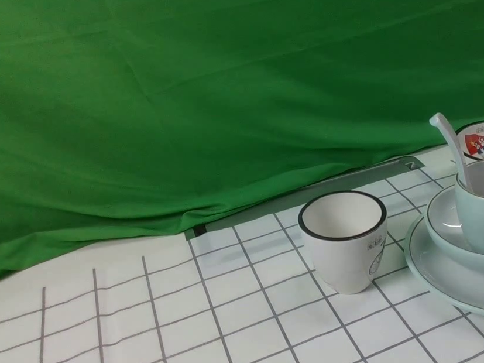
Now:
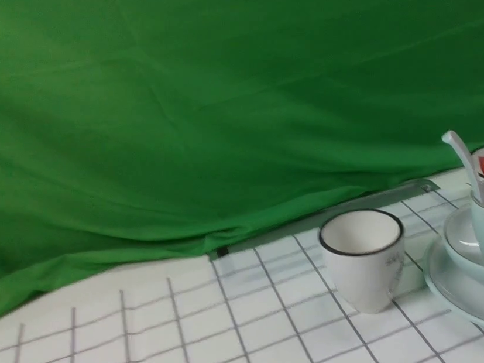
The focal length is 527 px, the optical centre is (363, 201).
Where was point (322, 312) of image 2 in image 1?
[301, 292]
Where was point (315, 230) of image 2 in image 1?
[296, 210]
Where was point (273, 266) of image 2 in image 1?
[251, 245]
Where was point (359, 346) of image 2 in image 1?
[337, 328]
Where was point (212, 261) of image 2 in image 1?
[189, 239]
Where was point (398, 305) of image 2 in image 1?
[378, 286]
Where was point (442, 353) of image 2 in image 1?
[420, 335]
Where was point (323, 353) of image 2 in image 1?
[301, 335]
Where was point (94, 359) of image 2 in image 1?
[65, 340]
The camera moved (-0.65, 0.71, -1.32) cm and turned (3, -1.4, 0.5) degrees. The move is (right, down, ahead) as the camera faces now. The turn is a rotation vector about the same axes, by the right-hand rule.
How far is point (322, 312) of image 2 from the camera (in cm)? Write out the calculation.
Match in image 1: (301, 292)
Lens distortion: small
With the camera's turn undone = (301, 292) rotated by (-3, 1.4, -0.5) degrees = (314, 321)
Shift in y = 321 − 312 = 9 px, too small to triangulate
Depth by eye ≈ 49.8 cm
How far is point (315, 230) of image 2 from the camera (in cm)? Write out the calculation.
Match in image 1: (296, 210)
Lens distortion: small
With the camera's turn undone = (296, 210) rotated by (-3, 1.4, -0.5) degrees = (309, 238)
Shift in y = 238 − 230 = 8 px, too small to triangulate
Depth by eye ≈ 62.0 cm
